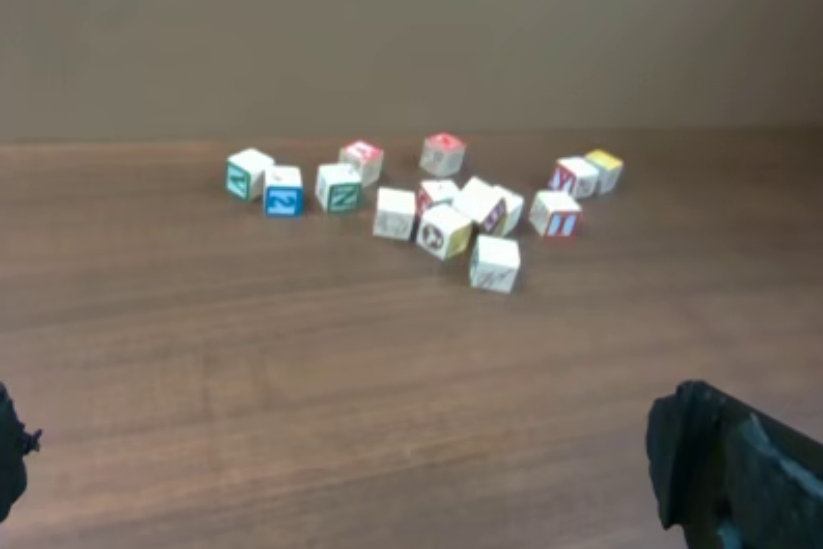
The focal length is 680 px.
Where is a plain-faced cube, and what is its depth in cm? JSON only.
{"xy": [442, 228], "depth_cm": 52.8}
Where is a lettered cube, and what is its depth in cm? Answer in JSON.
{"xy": [336, 177], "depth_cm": 56.9}
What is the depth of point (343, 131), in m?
0.70
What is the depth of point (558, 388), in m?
0.43
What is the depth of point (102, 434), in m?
0.36
